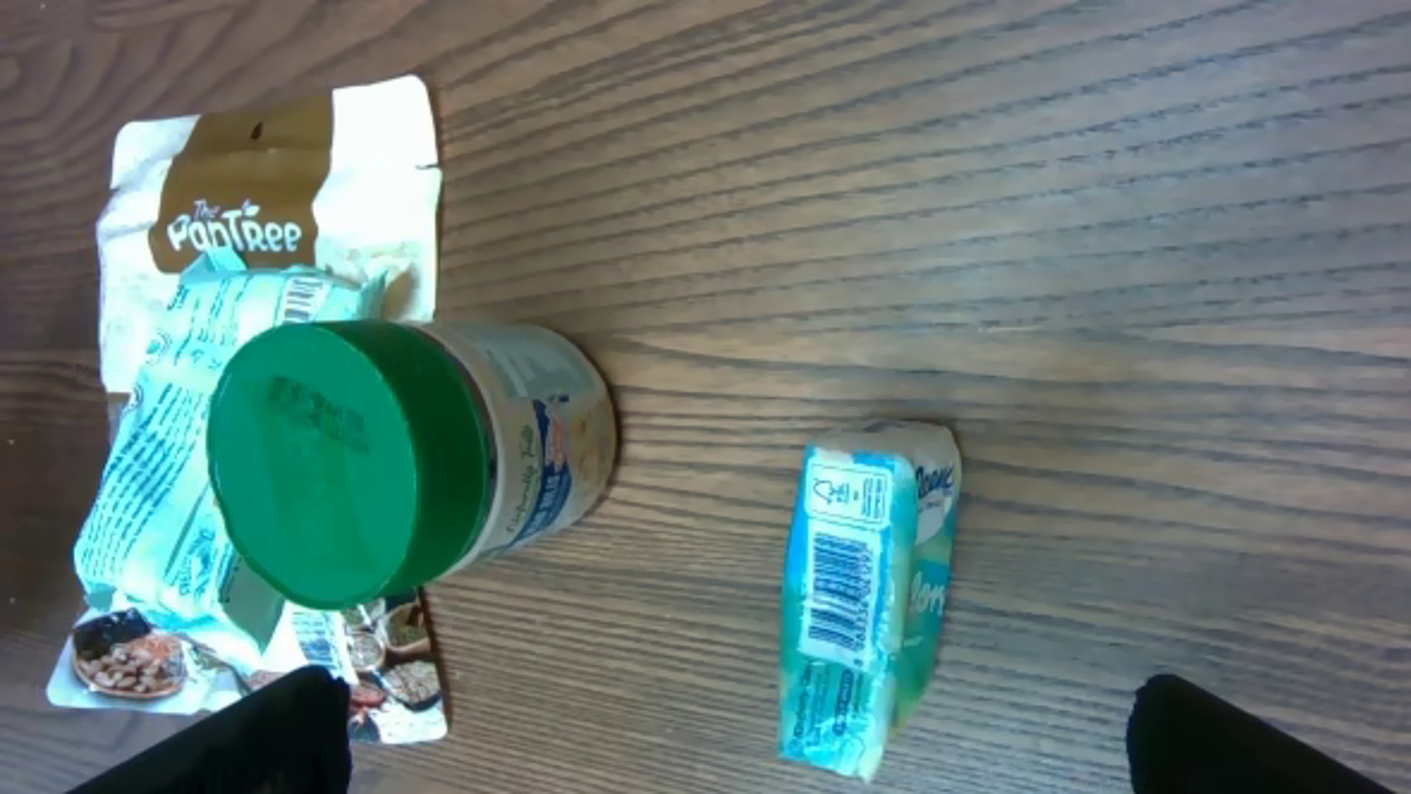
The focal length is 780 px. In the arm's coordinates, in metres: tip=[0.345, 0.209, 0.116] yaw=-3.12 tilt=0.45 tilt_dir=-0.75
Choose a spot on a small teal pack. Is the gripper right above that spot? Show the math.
Small teal pack: at (866, 596)
Spot straight below the gripper: (873, 556)
Offset right in the picture ~ -0.001 m
Offset up in the picture ~ -0.009 m
Picture right, in the arm's axes = (cos(yaw), sin(yaw)) = (cos(-3.12), sin(-3.12)) = (-1.000, -0.022)
Picture up, in the arm's axes = (-sin(yaw), cos(yaw)) = (0.022, -1.000)
Move = offset right * picture right + offset up * picture up = -0.001 * (-1.000, -0.022) + (-0.009) * (0.022, -1.000) = (0.001, 0.009) m
New position = tip + move = (0.345, 0.209) + (0.001, 0.009) = (0.346, 0.218) m
Distance to move = sqrt(0.001**2 + 0.009**2) = 0.009 m
Lined up (within 0.02 m)? 0.009 < 0.02, so yes
